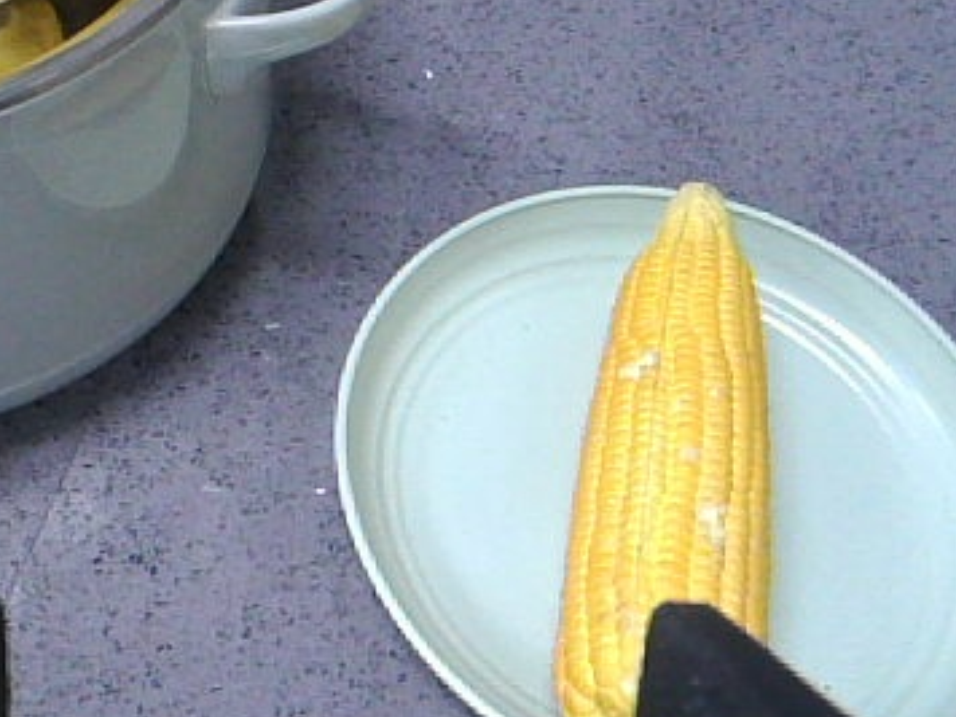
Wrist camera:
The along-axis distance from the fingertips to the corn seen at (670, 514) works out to 20.2 centimetres.
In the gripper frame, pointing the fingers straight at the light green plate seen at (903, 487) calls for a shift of 17.0 centimetres right and 10.3 centimetres down.
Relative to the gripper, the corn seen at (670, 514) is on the right.
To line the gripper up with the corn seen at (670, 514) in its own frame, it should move 8.8 centimetres right and 8.6 centimetres down.
